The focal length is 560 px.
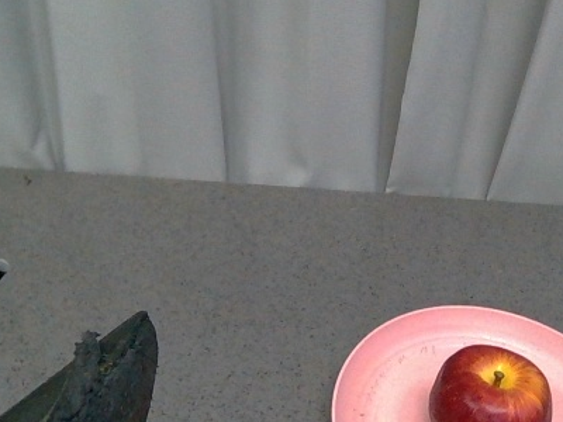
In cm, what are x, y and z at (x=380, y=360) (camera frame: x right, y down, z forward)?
(8.0, 12.1, 44.5)

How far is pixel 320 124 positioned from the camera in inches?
26.59

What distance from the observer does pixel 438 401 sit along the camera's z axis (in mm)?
358

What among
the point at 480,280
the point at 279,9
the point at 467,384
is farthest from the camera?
the point at 279,9

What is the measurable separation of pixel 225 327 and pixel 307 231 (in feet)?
0.57

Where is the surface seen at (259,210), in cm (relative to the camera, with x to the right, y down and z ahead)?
(-2.5, 0.0, 67.6)

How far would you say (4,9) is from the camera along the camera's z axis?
26.20 inches

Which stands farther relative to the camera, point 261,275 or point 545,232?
point 545,232

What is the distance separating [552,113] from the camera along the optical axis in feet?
2.02

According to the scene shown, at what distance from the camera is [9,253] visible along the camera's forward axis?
605 millimetres

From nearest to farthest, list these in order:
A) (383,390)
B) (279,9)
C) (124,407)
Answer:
(124,407) < (383,390) < (279,9)

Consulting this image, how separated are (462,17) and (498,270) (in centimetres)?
26.9

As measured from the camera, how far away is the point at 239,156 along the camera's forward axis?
722 millimetres

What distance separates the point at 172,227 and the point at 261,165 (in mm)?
145

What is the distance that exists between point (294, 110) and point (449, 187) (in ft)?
0.71

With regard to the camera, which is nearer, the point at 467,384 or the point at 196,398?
the point at 467,384

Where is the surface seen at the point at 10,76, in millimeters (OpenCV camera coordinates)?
(-323, -161, 706)

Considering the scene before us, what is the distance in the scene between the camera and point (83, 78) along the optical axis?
689mm

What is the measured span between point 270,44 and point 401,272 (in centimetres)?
29.1

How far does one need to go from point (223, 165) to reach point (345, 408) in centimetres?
39.7

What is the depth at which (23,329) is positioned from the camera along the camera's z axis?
507 millimetres

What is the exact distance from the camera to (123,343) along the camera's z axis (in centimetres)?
8.8

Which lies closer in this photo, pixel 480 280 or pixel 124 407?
pixel 124 407
